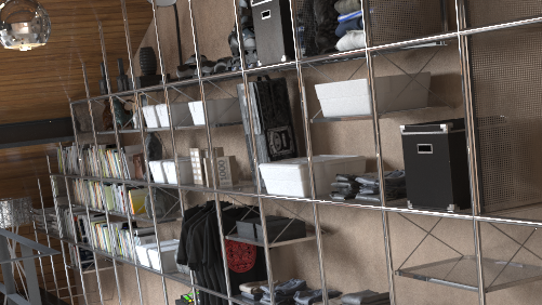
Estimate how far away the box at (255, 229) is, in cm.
498.7
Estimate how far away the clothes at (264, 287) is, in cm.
507.9
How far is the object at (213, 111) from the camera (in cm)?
514.9
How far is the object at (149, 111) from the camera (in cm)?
610.1
